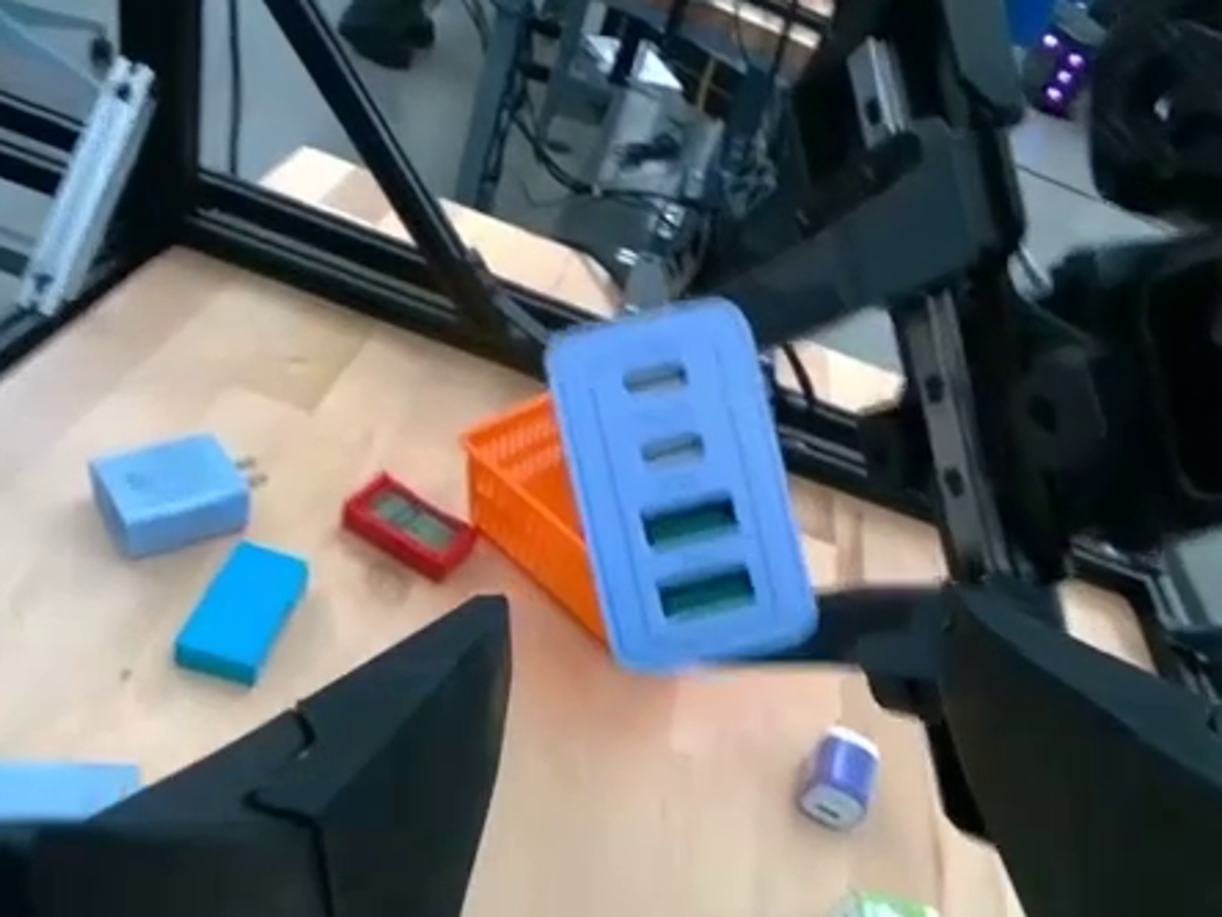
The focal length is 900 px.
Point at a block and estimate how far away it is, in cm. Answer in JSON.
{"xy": [254, 593], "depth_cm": 39.3}
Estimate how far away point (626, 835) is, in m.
0.389
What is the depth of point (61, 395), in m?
0.457
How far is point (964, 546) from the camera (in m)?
0.187
